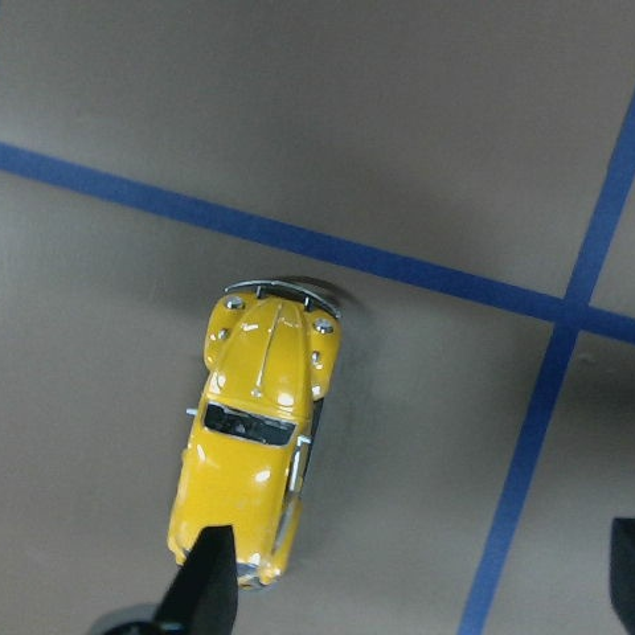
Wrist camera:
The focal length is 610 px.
Q1. from the fingertips, is the yellow beetle car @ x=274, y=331 under 7 cm away
A1. No.

